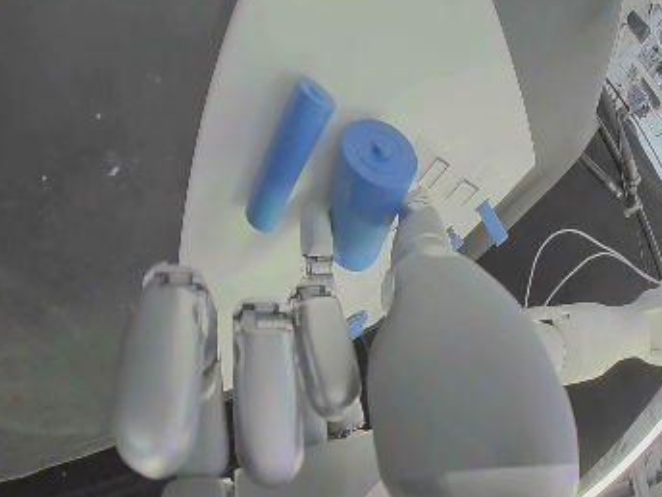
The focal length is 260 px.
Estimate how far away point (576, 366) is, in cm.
32.6
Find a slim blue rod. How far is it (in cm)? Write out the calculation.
Location: (287, 155)
Edges: (252, 223), (320, 85)
Span in pixels = √((320 - 252)² + (223 - 85)²) = 154 px
True span ≈ 4.9 cm
Depth = focal length × true span / span in pixels = 260 × 4.9 / 154 = 8.3 cm
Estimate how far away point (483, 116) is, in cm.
15.0
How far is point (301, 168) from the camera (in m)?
0.086
